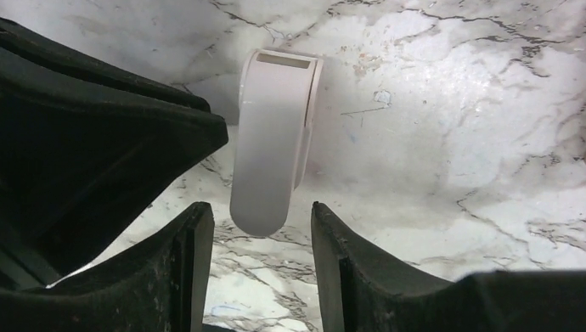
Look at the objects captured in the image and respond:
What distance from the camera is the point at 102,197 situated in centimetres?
12.0

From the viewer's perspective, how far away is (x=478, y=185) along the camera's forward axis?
161mm

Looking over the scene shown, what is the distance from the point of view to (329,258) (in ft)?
0.322

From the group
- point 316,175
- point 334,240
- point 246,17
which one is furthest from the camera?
point 316,175

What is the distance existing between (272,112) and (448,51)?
6.9 cm

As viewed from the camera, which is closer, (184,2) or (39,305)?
(39,305)

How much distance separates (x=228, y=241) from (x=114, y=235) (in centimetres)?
8.2

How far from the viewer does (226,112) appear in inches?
6.37

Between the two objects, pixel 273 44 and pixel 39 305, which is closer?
pixel 39 305

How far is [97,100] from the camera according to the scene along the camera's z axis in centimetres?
9.7

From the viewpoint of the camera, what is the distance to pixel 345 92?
0.150m

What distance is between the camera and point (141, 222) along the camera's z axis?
0.203 metres

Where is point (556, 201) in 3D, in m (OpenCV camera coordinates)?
(0.110, 0.015, 0.159)

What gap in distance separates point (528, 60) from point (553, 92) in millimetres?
16

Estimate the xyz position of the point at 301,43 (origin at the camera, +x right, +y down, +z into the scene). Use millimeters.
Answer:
(3, -47, 143)

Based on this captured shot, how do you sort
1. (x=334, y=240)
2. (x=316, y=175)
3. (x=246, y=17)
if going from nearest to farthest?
(x=334, y=240) < (x=246, y=17) < (x=316, y=175)

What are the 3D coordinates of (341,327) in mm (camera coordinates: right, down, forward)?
(11, 35, 81)

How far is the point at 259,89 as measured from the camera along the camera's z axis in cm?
12.2

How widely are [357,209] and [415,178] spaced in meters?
0.030

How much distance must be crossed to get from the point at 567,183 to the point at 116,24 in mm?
197

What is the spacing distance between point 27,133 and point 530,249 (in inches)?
7.85

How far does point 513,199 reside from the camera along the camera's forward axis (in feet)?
0.529
